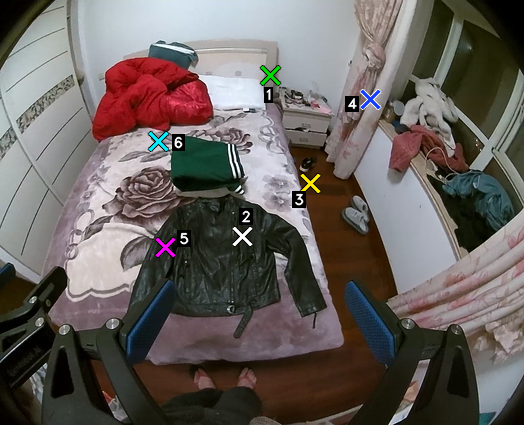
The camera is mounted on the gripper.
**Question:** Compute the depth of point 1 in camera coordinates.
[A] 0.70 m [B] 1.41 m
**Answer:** [B]

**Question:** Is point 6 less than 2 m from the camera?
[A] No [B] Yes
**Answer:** [B]

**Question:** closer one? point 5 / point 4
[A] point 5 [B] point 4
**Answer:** [A]

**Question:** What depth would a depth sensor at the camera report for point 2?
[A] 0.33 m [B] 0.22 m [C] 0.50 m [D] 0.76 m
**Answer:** [D]

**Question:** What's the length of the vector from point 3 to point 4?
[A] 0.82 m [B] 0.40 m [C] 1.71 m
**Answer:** [A]

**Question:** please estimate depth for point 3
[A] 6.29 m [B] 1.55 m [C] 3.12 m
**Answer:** [B]

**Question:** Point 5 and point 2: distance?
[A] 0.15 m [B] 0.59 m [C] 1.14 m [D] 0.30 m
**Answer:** [D]

